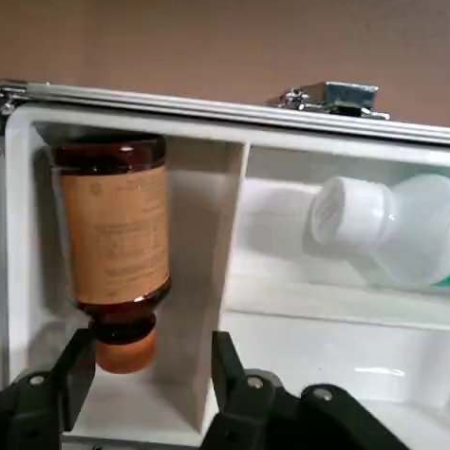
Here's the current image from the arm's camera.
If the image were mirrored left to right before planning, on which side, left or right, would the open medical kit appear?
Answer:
right
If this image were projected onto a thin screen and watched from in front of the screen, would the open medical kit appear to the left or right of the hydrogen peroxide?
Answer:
left
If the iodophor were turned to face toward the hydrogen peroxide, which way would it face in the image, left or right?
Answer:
right
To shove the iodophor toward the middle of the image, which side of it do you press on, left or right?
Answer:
left
